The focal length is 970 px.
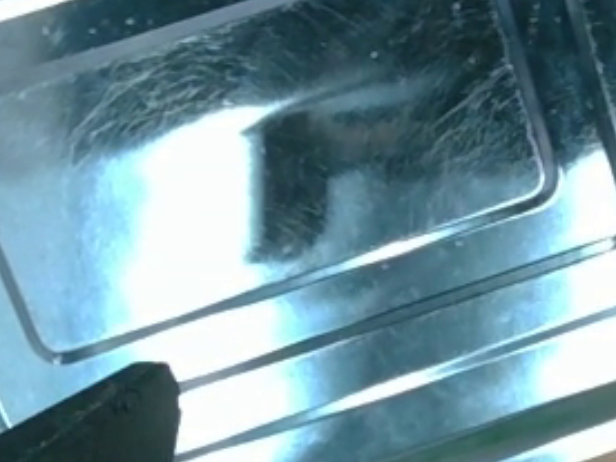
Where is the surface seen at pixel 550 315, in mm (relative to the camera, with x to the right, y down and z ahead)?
(82, 28, 315)

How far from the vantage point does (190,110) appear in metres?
0.31

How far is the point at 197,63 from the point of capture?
0.31 meters

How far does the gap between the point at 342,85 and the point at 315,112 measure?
0.01 m

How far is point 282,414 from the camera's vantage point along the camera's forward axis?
0.32 metres

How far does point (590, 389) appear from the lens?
12.52 inches

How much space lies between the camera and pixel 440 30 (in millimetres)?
304

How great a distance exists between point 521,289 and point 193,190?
111 mm

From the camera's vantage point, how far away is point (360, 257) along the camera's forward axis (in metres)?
0.32

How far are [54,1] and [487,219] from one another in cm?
14.9

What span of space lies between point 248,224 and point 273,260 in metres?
0.01

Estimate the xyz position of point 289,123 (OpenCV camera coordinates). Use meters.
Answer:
(-0.005, -0.033, 0.309)

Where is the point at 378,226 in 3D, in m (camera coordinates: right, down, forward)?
(0.024, -0.001, 0.313)

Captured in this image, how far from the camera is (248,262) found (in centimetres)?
31.6

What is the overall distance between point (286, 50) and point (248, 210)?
0.05 m

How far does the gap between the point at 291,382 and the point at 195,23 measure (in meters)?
0.12

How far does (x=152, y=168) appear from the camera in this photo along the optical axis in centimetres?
31.3

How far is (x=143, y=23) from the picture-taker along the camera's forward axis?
30.8cm
